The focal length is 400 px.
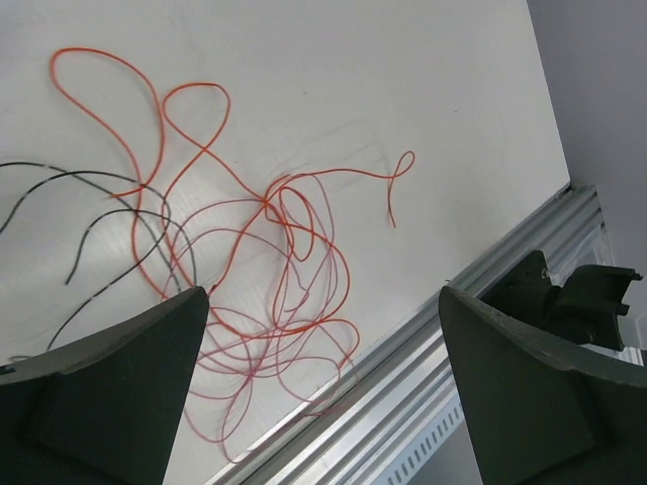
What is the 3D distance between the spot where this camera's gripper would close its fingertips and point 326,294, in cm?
24.0

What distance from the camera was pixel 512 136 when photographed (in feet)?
1.797

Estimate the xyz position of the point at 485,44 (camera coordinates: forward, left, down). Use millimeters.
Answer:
(514, -209, -267)

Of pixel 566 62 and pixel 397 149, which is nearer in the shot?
pixel 397 149

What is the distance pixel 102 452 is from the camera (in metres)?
0.081

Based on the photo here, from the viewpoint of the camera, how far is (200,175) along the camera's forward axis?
32.2cm

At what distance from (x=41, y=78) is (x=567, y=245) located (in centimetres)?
69.6

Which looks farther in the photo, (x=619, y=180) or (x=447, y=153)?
(x=619, y=180)

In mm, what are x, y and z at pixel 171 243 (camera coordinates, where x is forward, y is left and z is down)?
(310, 121, -5)

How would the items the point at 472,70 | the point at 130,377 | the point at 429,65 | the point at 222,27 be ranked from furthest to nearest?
the point at 472,70 → the point at 429,65 → the point at 222,27 → the point at 130,377

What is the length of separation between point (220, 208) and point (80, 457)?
0.270 m

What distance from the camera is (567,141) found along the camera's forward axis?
2.203ft

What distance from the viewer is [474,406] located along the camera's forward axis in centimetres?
11.4

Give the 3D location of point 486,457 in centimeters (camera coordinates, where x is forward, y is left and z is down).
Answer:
(10.6, -4.3, 5.6)

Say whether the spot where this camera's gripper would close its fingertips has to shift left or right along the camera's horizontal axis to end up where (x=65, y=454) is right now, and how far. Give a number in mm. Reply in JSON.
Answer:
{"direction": "left", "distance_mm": 45}

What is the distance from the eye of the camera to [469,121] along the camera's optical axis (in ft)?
1.635

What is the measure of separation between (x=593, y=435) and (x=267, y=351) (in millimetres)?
313

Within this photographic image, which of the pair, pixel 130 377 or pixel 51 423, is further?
pixel 130 377

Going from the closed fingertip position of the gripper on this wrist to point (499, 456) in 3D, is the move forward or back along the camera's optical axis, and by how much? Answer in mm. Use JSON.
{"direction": "back", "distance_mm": 51}

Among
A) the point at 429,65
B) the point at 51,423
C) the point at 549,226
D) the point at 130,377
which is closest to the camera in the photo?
the point at 51,423

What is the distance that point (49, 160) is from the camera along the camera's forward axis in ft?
0.876

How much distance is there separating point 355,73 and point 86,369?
0.393 meters

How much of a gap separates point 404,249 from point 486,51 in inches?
11.67

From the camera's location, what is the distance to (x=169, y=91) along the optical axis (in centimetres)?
30.8

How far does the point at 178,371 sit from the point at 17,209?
0.720 feet

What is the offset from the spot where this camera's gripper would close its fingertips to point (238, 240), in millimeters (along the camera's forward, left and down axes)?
(190, 73, -24)

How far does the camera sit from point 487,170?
0.520 metres
